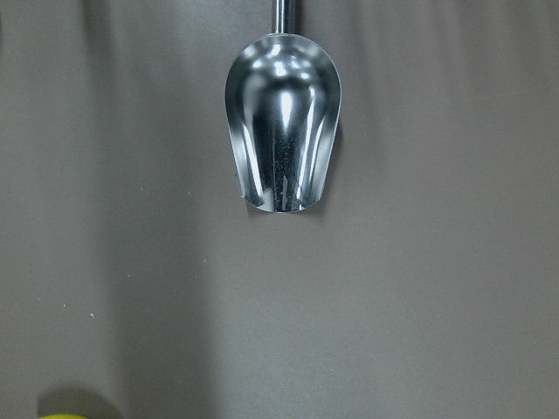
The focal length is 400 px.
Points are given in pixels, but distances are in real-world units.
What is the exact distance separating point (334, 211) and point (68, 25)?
0.978 feet

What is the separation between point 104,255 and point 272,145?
7.20 inches

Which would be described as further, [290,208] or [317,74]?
[290,208]

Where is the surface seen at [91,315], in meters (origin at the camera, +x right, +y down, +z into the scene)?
(-0.172, 0.098, 0.367)

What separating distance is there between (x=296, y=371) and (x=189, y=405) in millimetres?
101

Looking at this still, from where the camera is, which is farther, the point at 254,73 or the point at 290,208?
the point at 290,208

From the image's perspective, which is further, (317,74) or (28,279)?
(28,279)

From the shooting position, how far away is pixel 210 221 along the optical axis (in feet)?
1.207

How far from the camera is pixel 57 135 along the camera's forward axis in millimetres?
369

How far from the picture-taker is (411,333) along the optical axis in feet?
1.202

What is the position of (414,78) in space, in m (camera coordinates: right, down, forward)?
(0.122, -0.119, 0.368)

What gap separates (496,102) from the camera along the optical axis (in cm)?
36.8

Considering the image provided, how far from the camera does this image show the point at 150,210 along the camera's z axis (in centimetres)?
36.8

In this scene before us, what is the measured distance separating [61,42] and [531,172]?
446mm

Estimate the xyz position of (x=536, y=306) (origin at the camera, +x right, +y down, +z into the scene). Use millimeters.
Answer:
(233, 90, 366)

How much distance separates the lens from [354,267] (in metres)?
0.367

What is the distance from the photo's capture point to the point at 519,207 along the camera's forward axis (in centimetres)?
36.7

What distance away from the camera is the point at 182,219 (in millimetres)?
368

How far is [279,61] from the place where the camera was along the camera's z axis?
1.062 feet

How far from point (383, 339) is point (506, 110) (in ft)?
0.777

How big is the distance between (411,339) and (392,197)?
0.130 meters
